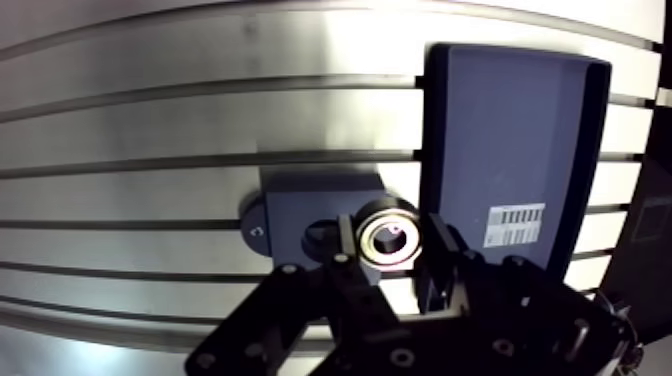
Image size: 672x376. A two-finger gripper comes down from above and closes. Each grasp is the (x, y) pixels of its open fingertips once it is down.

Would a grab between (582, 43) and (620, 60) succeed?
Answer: No

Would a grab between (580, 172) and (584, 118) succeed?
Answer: No

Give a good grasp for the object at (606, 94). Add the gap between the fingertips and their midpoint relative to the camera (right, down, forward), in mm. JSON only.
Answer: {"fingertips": [[415, 177], [451, 175]], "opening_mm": 25, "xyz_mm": [74, -10, 245]}

